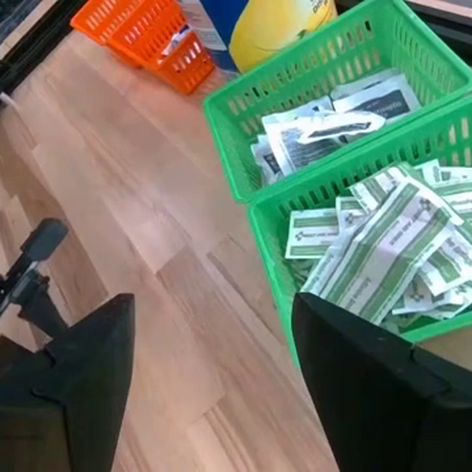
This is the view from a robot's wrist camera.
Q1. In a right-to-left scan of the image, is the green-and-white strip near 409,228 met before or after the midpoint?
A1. before

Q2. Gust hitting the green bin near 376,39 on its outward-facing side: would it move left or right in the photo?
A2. left

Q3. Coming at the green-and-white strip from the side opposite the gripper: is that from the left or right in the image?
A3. right

